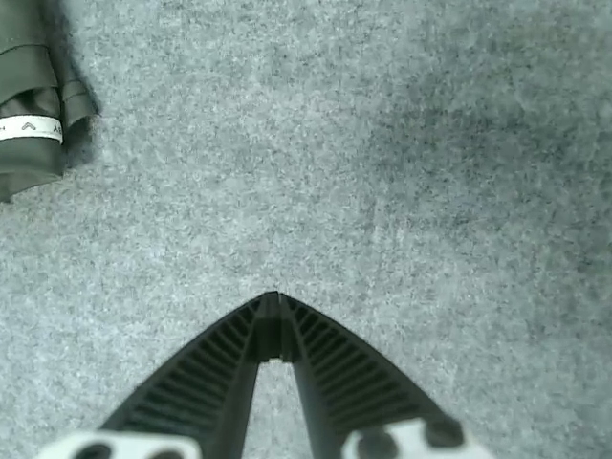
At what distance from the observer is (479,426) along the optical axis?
0.216 m

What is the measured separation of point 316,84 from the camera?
204mm

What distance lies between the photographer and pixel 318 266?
0.219 metres

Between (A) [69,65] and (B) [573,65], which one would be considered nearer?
(B) [573,65]

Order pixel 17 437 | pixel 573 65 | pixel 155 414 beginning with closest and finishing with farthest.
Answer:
pixel 155 414 < pixel 573 65 < pixel 17 437

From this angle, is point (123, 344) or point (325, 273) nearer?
point (325, 273)

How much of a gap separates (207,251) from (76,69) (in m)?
0.112

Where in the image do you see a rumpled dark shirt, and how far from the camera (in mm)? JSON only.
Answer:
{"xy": [33, 106], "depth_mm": 201}

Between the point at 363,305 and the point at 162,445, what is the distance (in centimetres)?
15.4

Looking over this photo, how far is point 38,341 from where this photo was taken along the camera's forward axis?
24.7 centimetres

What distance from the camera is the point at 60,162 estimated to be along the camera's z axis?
207 millimetres

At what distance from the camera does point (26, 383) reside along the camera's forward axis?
0.253 m

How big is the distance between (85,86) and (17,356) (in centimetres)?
15.9

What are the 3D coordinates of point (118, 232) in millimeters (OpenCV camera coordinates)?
(-99, 1, 231)

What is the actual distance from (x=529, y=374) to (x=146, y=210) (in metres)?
0.210

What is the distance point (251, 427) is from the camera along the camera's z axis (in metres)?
0.238

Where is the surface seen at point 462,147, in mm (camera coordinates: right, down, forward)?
(73, -38, 201)

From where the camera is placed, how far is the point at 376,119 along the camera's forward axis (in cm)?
20.3
